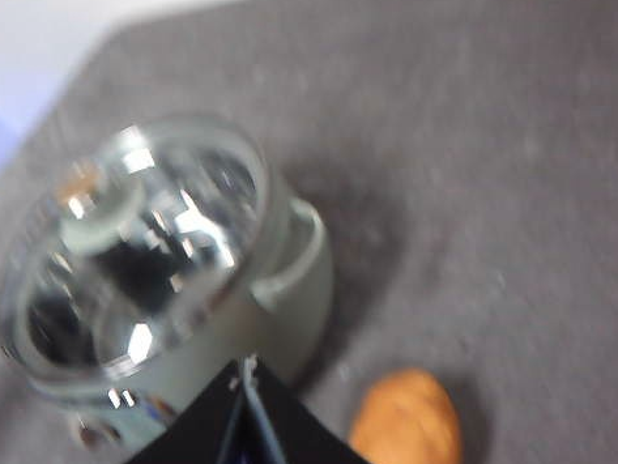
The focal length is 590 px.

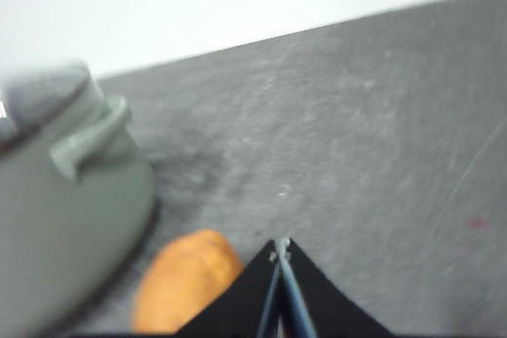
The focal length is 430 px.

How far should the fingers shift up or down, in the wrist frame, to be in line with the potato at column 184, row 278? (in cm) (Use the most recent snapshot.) 7.8 down
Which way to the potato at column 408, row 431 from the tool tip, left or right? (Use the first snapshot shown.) right
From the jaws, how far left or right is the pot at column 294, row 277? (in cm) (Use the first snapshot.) 3.1 right
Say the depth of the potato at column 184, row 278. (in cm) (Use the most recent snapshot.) 25.1
